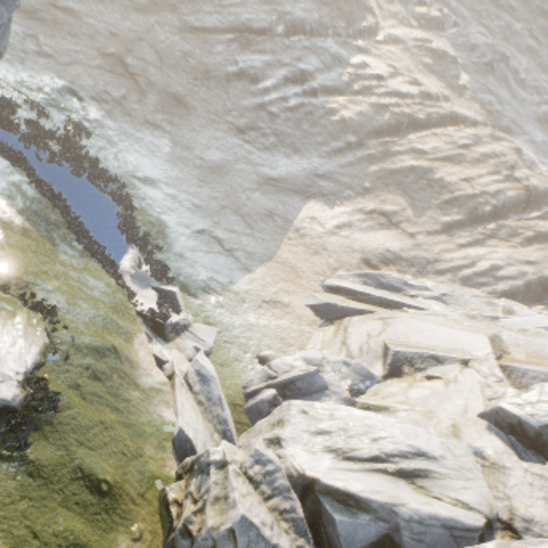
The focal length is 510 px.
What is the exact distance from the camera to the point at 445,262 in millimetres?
33472

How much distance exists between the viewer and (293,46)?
1596 inches

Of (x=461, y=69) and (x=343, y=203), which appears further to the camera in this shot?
(x=461, y=69)

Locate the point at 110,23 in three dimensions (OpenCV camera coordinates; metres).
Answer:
(-10.08, -14.98, 31.66)

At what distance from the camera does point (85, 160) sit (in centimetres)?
2246

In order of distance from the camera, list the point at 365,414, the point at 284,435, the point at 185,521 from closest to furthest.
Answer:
the point at 185,521
the point at 284,435
the point at 365,414

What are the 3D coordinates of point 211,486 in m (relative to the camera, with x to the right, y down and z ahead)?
(-1.46, 4.91, 11.14)

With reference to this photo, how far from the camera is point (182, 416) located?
560 inches

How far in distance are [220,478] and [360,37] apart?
4604 centimetres

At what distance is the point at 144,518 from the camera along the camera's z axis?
427 inches

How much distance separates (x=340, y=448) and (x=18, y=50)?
80.5ft

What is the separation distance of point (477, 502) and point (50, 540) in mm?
10756

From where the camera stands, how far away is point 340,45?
44117mm

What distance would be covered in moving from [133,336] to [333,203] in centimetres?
2072

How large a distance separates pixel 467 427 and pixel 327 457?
5.92 m

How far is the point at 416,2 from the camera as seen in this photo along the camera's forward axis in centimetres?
6087

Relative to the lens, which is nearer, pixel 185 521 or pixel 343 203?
pixel 185 521

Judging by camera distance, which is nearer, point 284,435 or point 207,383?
point 284,435

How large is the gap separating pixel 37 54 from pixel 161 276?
583 inches

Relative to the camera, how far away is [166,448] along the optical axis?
13061mm

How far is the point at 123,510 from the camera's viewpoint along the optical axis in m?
10.5

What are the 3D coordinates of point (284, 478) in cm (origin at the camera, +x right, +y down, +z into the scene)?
(21, 495, 1191)

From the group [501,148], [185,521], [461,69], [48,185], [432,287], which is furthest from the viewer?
[461,69]
